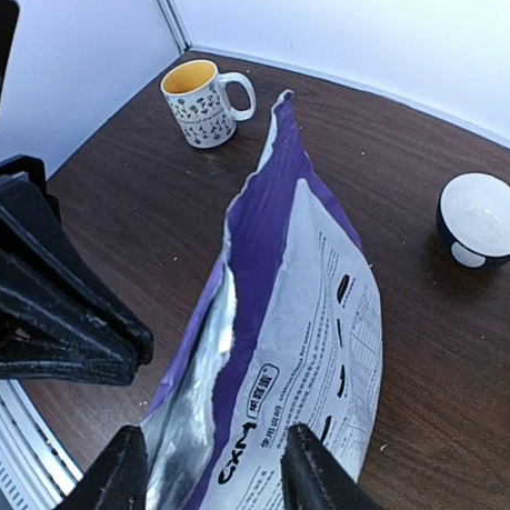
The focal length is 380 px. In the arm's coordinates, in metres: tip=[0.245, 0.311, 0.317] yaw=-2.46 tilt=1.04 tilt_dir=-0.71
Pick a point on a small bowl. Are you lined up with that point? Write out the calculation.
Small bowl: pixel (482, 215)
Where the gripper would land if lowered vertically: (256, 450)
Error right in the image ≈ 0.261 m
Error up in the image ≈ 0.228 m
Image right, in the arm's axes = (cos(yaw), sin(yaw)) = (cos(-2.46), sin(-2.46)) = (-0.777, -0.630)
Image up, in the arm's axes = (-sin(yaw), cos(yaw)) = (0.630, -0.777)
Move = error right × image right + error up × image up = 0.261 × (-0.777, -0.630) + 0.228 × (0.630, -0.777) = (-0.059, -0.342) m
Goal = tip + move = (0.245, 0.311) + (-0.059, -0.342) = (0.186, -0.031) m
Length of the move = √((-0.059)² + (-0.342)²) = 0.347 m
Lined up (within 0.02 m)? 0.347 ≥ 0.02, so no
